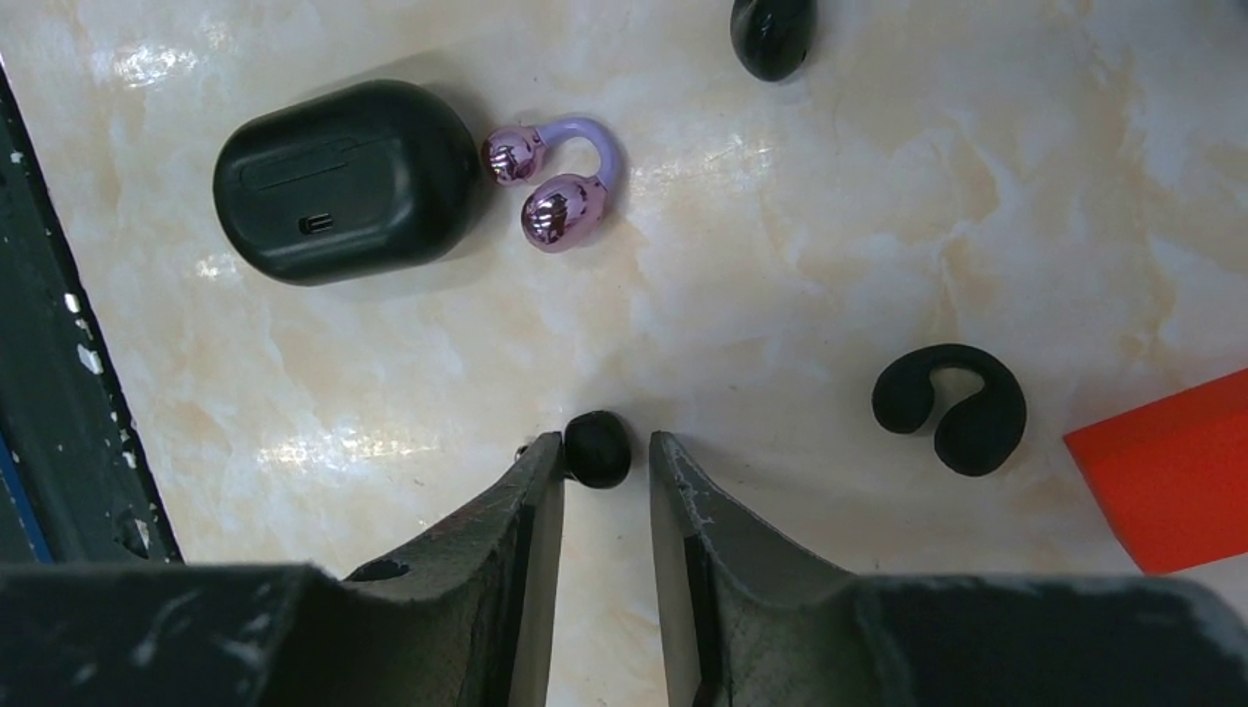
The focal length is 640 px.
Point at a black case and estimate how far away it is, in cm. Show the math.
Location: (349, 173)
Edge pixels: (326, 96), (369, 271)
Size in the image = √((369 − 326)² + (271 − 96)²) = 180 px
True size ≈ 3.8 cm
Depth = focal length × true size / size in the image = 640 × 3.8 / 180 = 13.5 cm
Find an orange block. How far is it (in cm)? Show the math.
Location: (1163, 455)
Edge pixels: (1154, 402), (1212, 560)
Size in the image = √((1212 − 1154)² + (560 − 402)²) = 168 px
True size ≈ 2.8 cm
Depth = focal length × true size / size in the image = 640 × 2.8 / 168 = 10.7 cm
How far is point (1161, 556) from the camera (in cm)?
11.3
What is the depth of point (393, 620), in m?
0.043
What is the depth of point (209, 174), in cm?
17.1
